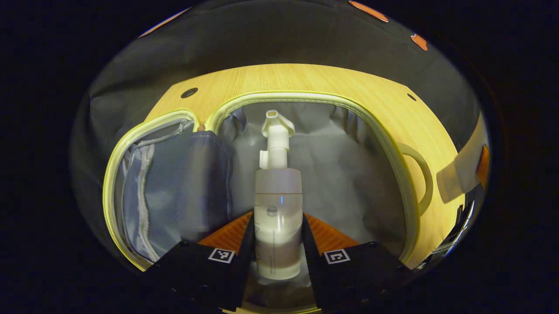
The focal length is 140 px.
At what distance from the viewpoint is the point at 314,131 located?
23.1 centimetres

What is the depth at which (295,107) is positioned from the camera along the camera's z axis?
20.2 cm

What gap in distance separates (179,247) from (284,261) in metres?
0.091

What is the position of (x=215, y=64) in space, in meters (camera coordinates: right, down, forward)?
(-0.207, -0.357, 0.320)

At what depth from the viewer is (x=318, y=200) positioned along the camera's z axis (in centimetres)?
18.2

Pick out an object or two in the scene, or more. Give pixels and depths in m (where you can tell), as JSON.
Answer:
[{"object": "translucent pump bottle", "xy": [278, 183], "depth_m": 0.123}, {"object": "suitcase handle", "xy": [426, 174]}, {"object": "wooden table", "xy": [284, 78], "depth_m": 0.339}]

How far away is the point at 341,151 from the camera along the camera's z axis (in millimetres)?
217

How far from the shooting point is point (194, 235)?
0.095 metres

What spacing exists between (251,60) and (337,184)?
47.2 cm

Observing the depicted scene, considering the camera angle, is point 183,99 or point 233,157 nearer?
point 233,157

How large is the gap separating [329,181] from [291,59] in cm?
45.3

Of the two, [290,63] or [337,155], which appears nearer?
[337,155]

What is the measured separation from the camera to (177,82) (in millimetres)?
340

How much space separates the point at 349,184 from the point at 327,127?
0.115m

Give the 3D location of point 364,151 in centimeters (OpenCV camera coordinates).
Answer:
(14.8, -1.7, 21.0)

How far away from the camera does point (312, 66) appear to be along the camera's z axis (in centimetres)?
37.9

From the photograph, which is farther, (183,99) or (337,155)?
(183,99)

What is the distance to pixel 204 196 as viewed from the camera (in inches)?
4.88
